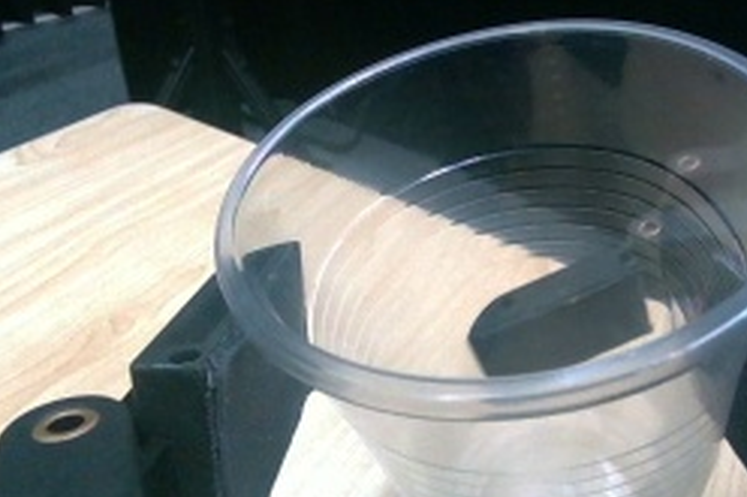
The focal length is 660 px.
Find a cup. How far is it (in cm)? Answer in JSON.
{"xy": [546, 188], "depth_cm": 13.8}
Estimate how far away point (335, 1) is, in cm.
116.6
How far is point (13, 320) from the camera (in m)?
0.324
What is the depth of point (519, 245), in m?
0.145
